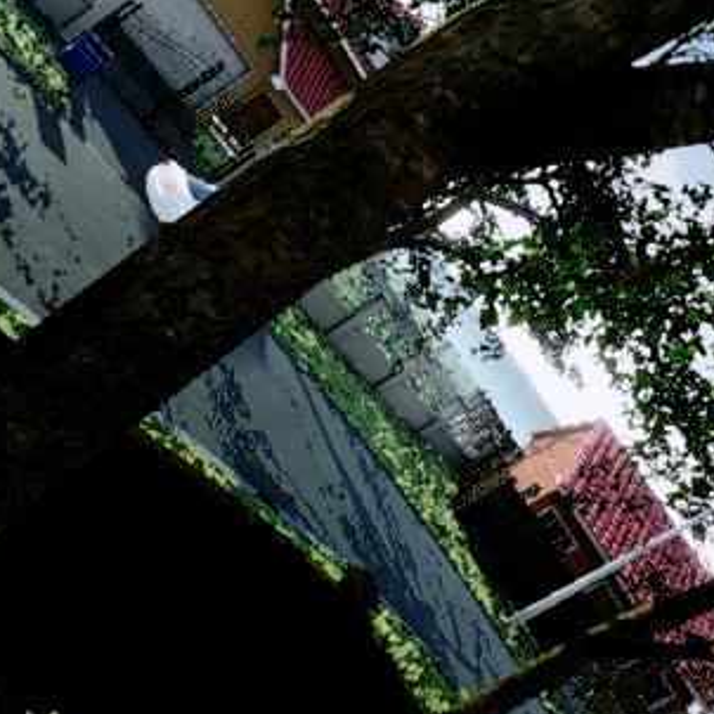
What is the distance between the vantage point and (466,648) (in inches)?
797

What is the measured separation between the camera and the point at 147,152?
18321mm

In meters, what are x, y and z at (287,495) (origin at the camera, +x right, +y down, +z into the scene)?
(-1.36, 2.45, 14.42)

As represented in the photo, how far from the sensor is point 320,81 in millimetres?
29749

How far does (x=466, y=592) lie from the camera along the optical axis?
24210 millimetres

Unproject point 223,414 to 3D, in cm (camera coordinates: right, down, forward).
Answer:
(-244, 94, 1362)

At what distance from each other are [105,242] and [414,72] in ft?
38.1

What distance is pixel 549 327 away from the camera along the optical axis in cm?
2525

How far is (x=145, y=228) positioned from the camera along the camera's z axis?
15.3 m

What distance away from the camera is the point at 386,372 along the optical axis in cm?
2891

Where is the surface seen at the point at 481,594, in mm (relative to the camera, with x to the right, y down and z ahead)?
(3831, 7359, 25776)

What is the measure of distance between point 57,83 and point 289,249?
592 inches

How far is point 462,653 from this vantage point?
64.2ft

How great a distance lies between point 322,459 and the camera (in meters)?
17.8

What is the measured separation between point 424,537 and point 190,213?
21.4 m

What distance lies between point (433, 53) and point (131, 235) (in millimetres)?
12971
